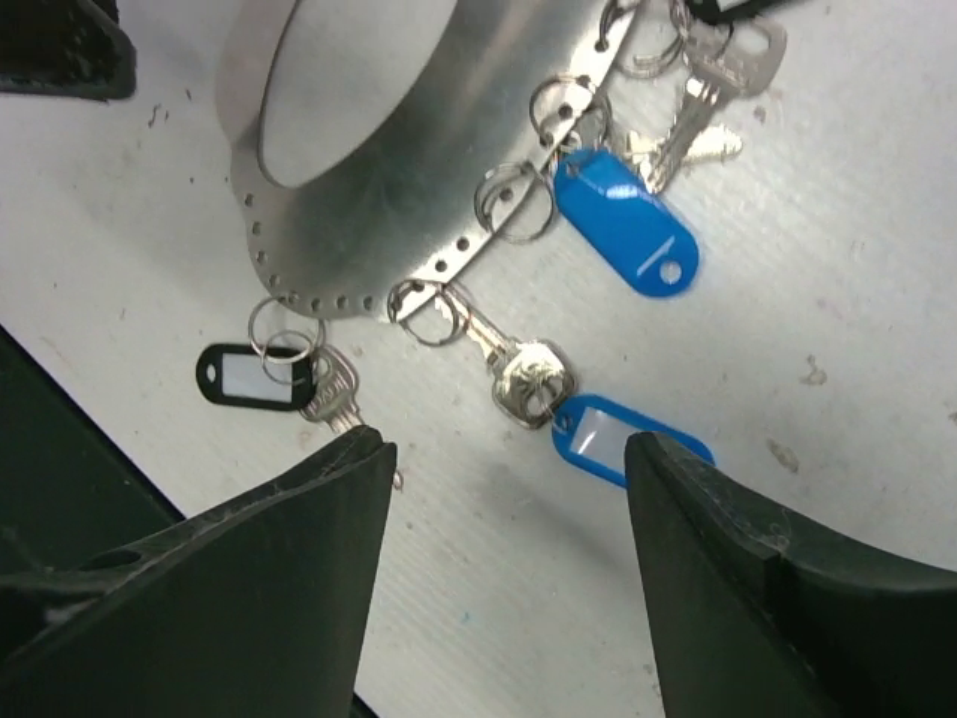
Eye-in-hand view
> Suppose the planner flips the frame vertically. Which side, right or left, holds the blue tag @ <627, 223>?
right
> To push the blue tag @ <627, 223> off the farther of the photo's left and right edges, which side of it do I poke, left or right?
right
